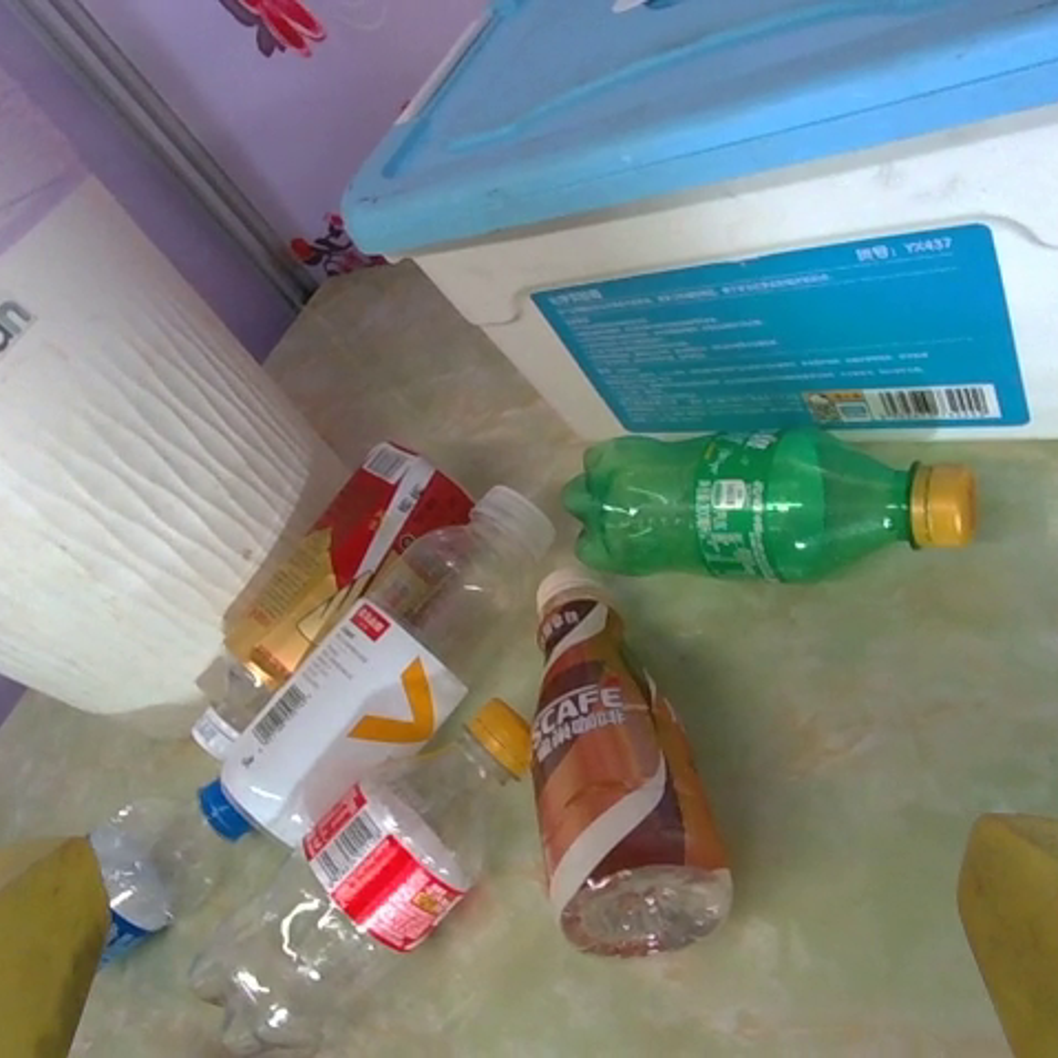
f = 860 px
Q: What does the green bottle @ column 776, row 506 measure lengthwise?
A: ~15 cm
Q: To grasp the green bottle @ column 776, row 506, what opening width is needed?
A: ~6 cm
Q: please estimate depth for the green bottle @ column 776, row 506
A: ~32 cm
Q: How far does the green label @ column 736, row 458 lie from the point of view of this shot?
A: ~33 cm
